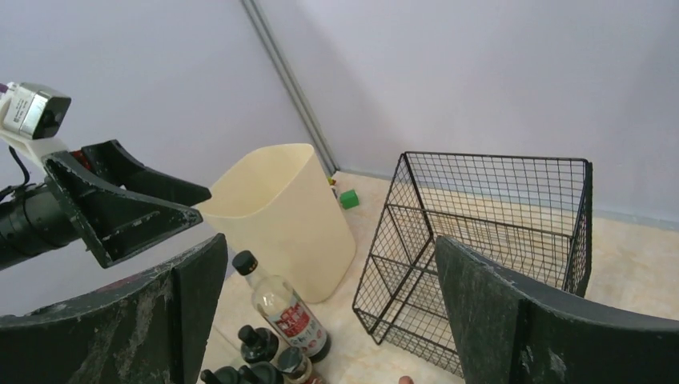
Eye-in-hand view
**Question:** does the camera sit more than 70 cm from pixel x=28, y=92
(Y/N)
**Answer:** N.

**Question:** does the camera sit more than 200 cm from pixel x=244, y=98
(Y/N)
**Answer:** N.

**Question:** does the camera sit more than 200 cm from pixel x=368, y=105
(Y/N)
**Answer:** N.

**Question:** does the camera sit more than 230 cm from pixel x=367, y=150
(Y/N)
**Answer:** N.

**Question:** does the camera sit more than 70 cm from pixel x=560, y=34
(Y/N)
**Answer:** N.

**Question:** does the camera sit more than 52 cm from pixel x=251, y=314
(Y/N)
**Answer:** Y.

**Question:** How far is pixel x=251, y=314 located from pixel x=367, y=150 in centimeters?
**Answer:** 51.6 cm.

**Question:** Estimate the camera's range to pixel x=69, y=52. Answer in centimeters.
**Answer:** 63.3 cm.

